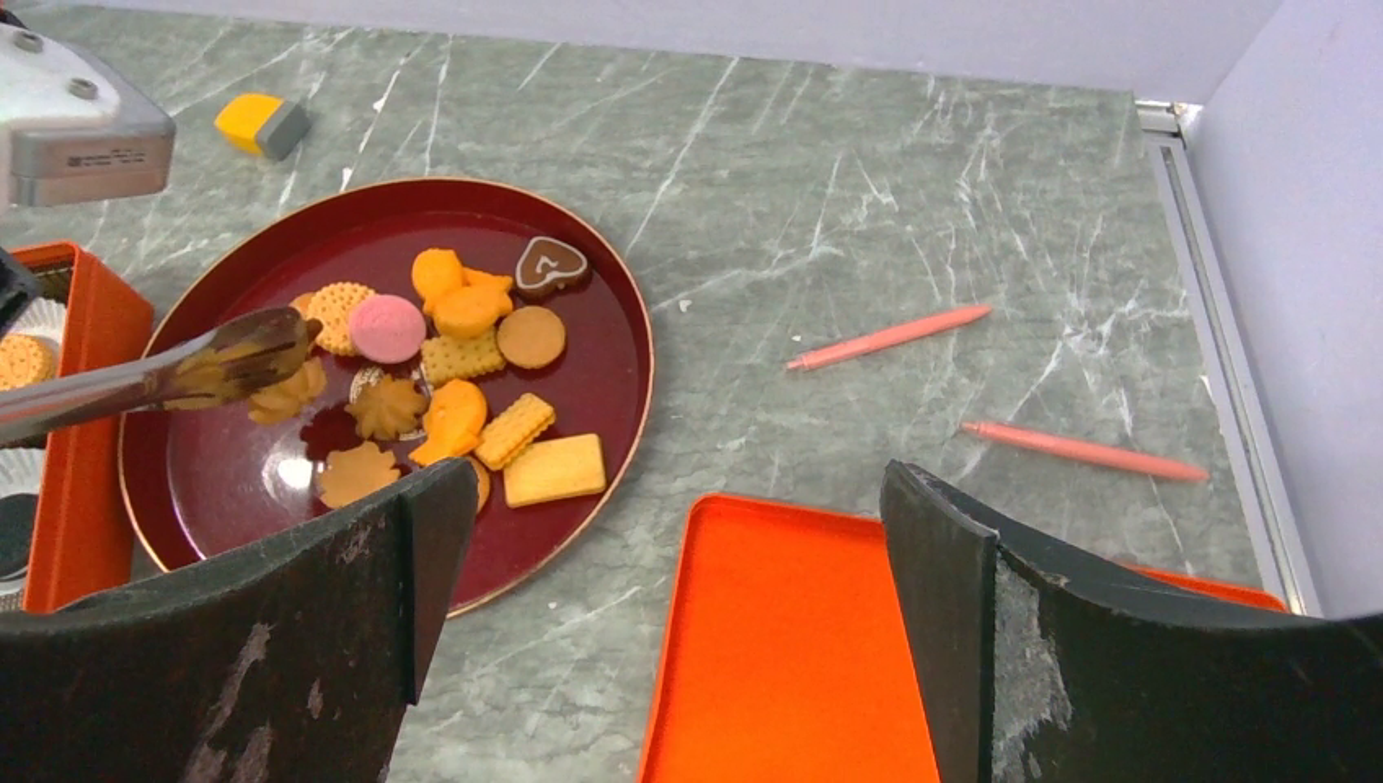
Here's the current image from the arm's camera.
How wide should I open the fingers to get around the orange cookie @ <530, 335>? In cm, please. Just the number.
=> 4.1
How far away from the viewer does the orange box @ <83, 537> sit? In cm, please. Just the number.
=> 35.1
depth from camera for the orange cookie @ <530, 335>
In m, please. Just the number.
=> 0.436
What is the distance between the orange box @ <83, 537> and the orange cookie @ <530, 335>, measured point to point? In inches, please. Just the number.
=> 9.7
